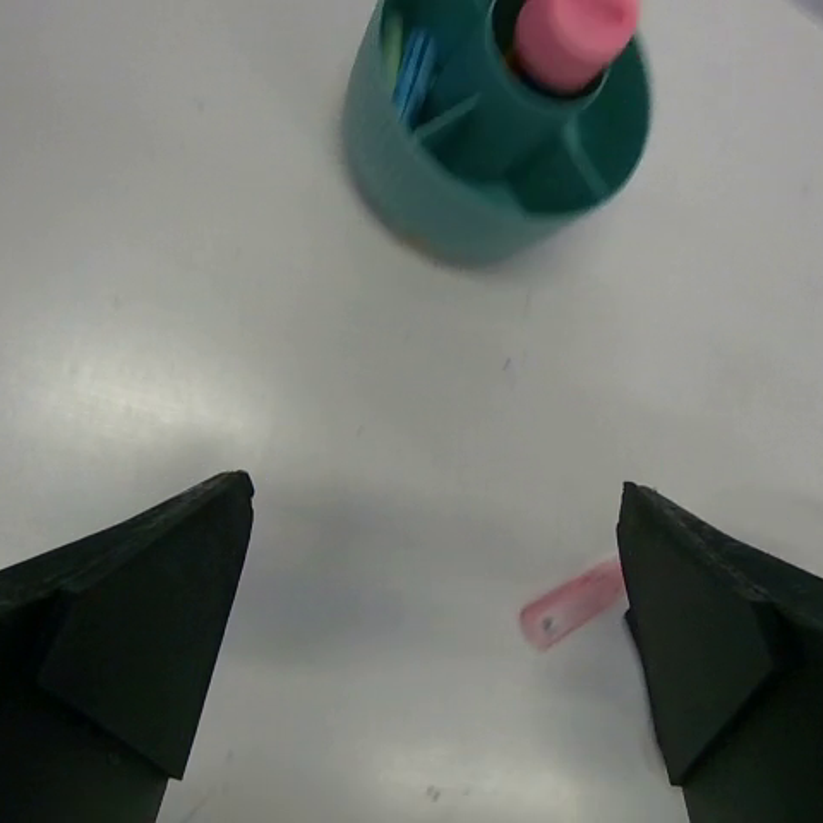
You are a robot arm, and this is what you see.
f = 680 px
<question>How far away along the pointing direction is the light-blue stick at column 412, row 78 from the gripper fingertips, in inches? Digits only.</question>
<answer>10.5</answer>
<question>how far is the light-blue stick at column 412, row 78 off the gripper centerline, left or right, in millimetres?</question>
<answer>20 left</answer>
